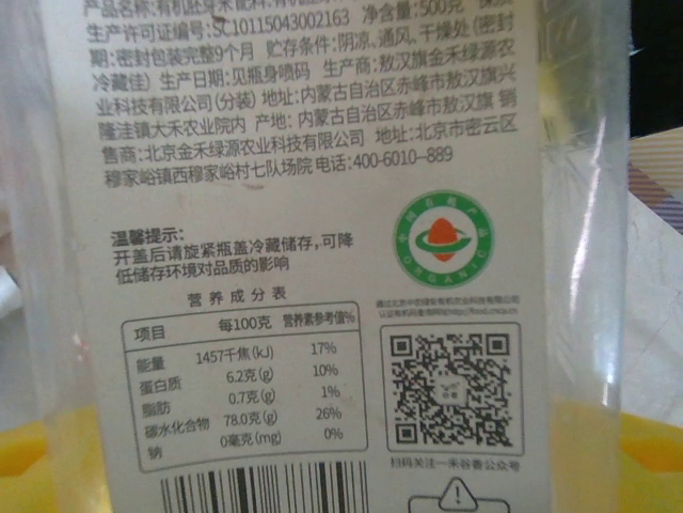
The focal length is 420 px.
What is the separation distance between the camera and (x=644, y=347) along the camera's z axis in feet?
1.278

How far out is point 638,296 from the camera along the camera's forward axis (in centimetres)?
42.0

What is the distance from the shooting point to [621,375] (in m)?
0.371

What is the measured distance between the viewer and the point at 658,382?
1.226 ft

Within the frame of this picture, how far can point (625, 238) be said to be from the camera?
1.505 feet

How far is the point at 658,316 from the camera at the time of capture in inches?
16.21

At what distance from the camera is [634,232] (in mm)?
466

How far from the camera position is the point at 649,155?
529mm

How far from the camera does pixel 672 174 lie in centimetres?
52.0
